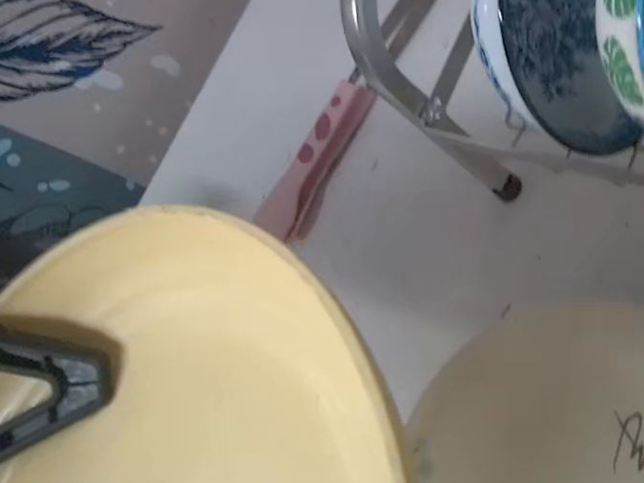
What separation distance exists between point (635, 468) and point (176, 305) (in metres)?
0.18

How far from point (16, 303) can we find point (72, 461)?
0.163ft

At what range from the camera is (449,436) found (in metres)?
0.31

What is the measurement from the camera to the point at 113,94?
28.17 inches

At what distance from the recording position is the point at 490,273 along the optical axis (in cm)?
35.4

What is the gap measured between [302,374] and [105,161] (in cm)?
59.7

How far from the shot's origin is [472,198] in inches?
15.05

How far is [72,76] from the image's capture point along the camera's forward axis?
694 millimetres

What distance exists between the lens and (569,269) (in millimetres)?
319

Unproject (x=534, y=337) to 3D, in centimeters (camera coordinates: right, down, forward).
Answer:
(9.5, 4.2, 28.2)

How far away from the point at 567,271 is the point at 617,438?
0.294ft

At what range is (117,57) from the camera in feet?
2.32

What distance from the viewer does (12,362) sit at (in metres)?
0.23

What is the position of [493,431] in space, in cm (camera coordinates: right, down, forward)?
(7.9, 8.2, 29.5)

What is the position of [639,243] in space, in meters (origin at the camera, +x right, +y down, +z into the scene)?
(0.155, 0.003, 0.293)

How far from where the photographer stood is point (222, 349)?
0.20 meters

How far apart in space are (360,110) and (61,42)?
334 millimetres

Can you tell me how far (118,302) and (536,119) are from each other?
0.481 feet
